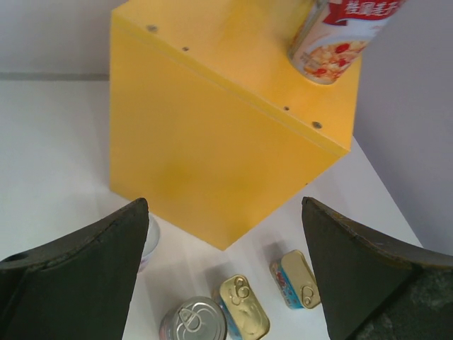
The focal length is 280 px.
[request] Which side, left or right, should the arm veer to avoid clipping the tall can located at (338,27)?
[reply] Left.
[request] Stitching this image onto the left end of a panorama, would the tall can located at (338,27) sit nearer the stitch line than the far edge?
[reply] Yes.
